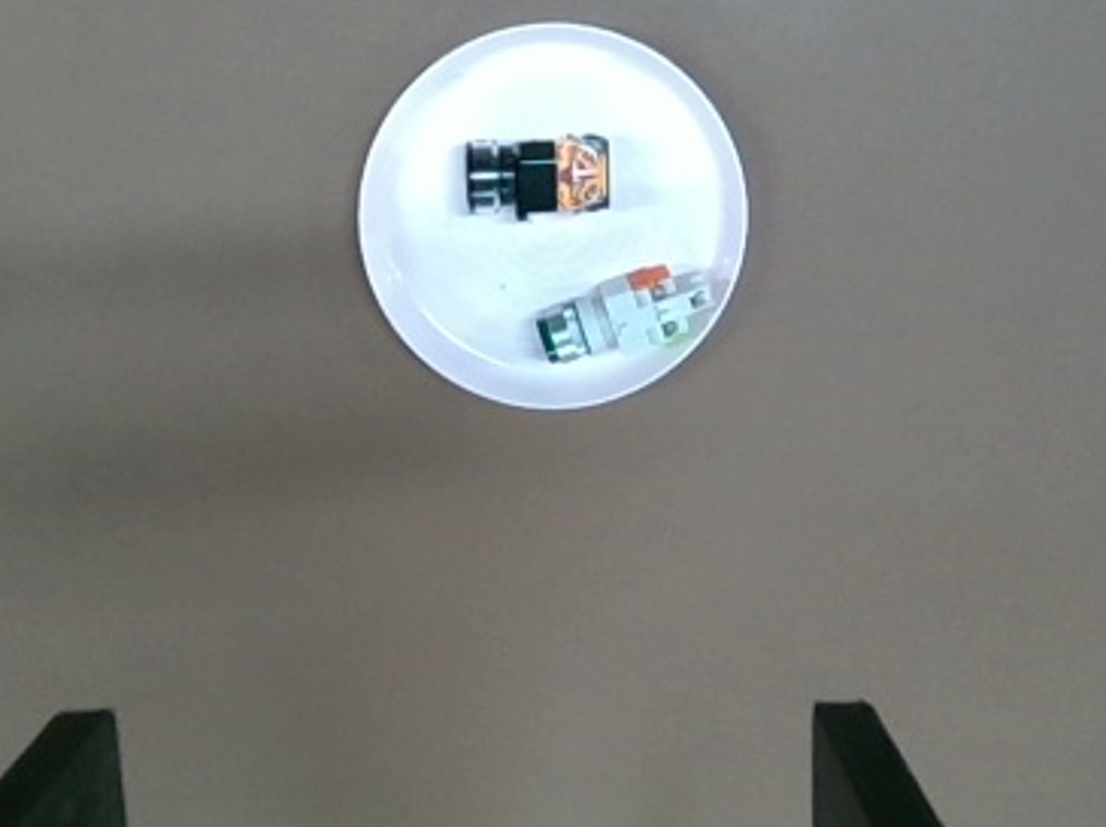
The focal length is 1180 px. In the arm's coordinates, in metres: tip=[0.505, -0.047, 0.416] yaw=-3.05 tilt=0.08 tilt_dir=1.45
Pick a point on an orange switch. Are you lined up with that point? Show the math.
Orange switch: at (537, 177)
Going straight down, the gripper lands at: (526, 259)
Error right in the image ≈ 0.007 m
Error up in the image ≈ 0.043 m
Image right, in the arm's axes = (cos(yaw), sin(yaw)) = (cos(-3.05), sin(-3.05)) = (-0.996, -0.091)
Image up, in the arm's axes = (-sin(yaw), cos(yaw)) = (0.091, -0.996)
Move = error right × image right + error up × image up = 0.007 × (-0.996, -0.091) + 0.043 × (0.091, -0.996) = (-0.003, -0.043) m
Goal = tip + move = (0.505, -0.047) + (-0.003, -0.043) = (0.502, -0.090) m
Distance to move = √((-0.003)² + (-0.043)²) = 0.043 m
Lined up (within 0.02 m)? 0.043 ≥ 0.02, so no
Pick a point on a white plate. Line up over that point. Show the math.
White plate: at (431, 283)
Going straight down, the gripper lands at: (526, 259)
Error right in the image ≈ -0.046 m
Error up in the image ≈ -0.011 m
Image right, in the arm's axes = (cos(yaw), sin(yaw)) = (cos(-3.05), sin(-3.05)) = (-0.996, -0.091)
Image up, in the arm's axes = (-sin(yaw), cos(yaw)) = (0.091, -0.996)
Move = error right × image right + error up × image up = -0.046 × (-0.996, -0.091) + (-0.011) × (0.091, -0.996) = (0.045, 0.015) m
Goal = tip + move = (0.505, -0.047) + (0.045, 0.015) = (0.550, -0.032) m
Distance to move = √(0.045² + 0.015²) = 0.047 m
Already lined up (within 0.02 m)? 0.047 ≥ 0.02, so no
